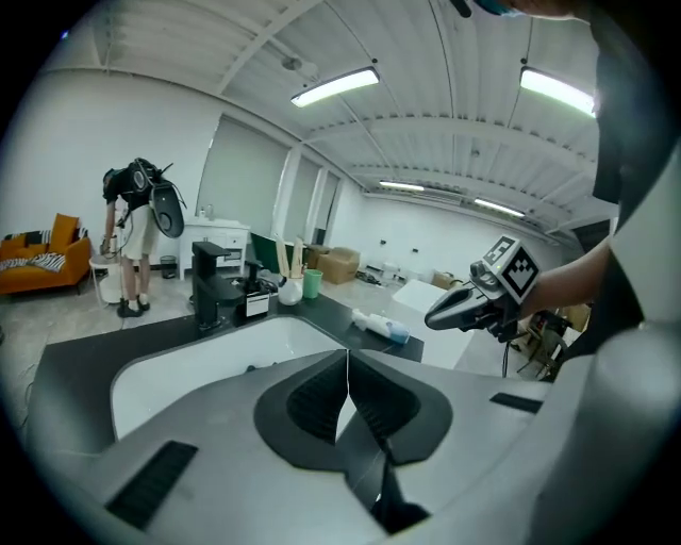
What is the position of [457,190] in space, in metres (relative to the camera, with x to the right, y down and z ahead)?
(2.904, -2.106, 3.395)

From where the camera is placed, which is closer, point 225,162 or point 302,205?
point 225,162

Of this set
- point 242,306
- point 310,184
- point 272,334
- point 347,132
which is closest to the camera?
point 242,306

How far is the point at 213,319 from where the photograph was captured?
0.952 feet

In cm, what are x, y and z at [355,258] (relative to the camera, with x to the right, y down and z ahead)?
(24.6, -28.2, 336.9)

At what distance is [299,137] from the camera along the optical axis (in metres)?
2.657

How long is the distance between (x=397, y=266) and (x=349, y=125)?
360.9 cm

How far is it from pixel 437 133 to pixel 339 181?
302.9 centimetres

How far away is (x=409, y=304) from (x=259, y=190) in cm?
320.7

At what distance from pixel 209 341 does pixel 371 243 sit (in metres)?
5.128

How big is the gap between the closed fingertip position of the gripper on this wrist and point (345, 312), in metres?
0.436

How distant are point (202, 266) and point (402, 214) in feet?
16.677

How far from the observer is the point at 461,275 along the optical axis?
3.839 m

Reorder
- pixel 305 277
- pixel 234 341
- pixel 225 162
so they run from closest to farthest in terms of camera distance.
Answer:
pixel 234 341 < pixel 305 277 < pixel 225 162

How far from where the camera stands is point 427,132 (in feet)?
6.021

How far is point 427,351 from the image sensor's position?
3.951 ft

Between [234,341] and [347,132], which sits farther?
[347,132]

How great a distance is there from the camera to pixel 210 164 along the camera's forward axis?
1.818 meters

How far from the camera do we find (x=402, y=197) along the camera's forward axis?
4423 millimetres

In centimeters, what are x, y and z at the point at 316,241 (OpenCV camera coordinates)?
(-76.2, -83.9, 434.7)

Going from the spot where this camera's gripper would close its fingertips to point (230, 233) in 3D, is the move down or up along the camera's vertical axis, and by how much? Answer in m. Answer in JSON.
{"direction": "up", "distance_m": 0.623}

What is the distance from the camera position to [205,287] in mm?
235

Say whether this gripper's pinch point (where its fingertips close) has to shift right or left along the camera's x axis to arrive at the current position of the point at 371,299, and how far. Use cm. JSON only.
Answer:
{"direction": "right", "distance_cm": 48.6}

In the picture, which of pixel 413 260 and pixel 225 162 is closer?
pixel 225 162

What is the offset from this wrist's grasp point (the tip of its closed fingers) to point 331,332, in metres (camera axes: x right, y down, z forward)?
(-0.042, 0.111, 0.304)

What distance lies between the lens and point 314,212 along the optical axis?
3923 mm

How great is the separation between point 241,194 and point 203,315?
3.064 m
